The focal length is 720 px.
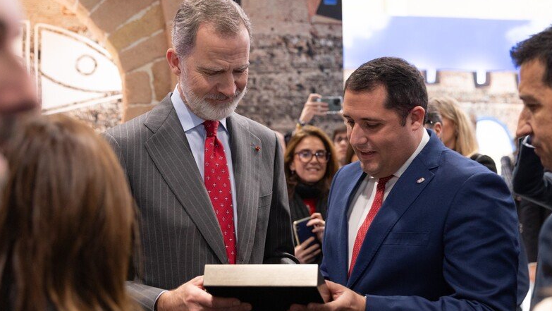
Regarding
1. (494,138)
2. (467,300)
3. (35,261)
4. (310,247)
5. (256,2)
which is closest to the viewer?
(35,261)

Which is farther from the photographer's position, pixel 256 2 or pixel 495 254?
pixel 256 2

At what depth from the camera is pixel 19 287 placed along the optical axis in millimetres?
1163

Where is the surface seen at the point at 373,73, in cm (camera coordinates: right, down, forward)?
(39, -33, 285)

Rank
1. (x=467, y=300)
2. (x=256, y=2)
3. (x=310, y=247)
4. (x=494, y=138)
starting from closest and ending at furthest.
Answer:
(x=467, y=300) < (x=310, y=247) < (x=256, y=2) < (x=494, y=138)

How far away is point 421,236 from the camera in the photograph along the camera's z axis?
8.29ft

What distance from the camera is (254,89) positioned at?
658cm

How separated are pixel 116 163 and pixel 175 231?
122 cm

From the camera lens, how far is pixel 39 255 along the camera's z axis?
1.18 meters

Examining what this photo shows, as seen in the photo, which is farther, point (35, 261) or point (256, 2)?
point (256, 2)

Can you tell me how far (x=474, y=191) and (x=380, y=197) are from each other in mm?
407

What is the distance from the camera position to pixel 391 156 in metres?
2.76

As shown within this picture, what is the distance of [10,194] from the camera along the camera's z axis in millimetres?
1230

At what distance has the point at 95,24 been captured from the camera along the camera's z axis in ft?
16.9

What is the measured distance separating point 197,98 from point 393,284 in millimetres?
973

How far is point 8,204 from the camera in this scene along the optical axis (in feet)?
4.01

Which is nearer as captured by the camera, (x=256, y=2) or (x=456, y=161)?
(x=456, y=161)

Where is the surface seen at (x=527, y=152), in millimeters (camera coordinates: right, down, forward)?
(1227, -14, 3514)

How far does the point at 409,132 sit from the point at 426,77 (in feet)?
19.5

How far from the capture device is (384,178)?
2.82 m

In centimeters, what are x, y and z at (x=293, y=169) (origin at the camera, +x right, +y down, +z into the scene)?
(13, 10, 518)

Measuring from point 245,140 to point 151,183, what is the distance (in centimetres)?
46

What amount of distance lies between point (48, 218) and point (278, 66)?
552 centimetres
